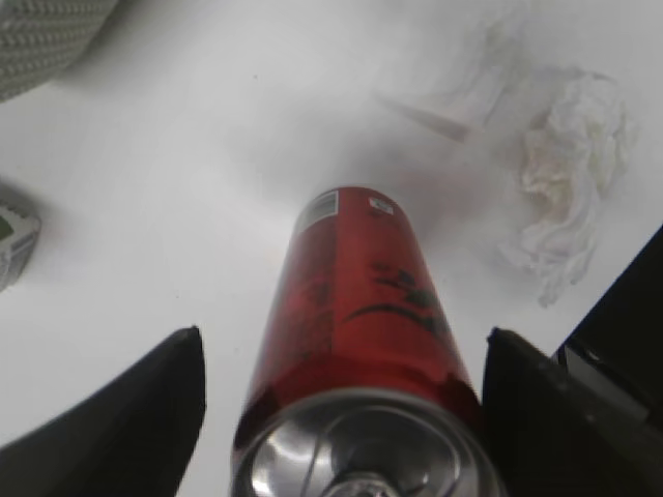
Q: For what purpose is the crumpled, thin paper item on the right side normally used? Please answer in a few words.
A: Wiping or cleaning
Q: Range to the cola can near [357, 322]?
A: 11.1 centimetres
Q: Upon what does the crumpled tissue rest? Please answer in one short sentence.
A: The crumpled tissue rests on a white surface.
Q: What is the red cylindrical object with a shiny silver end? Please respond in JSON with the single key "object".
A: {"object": "drink can"}
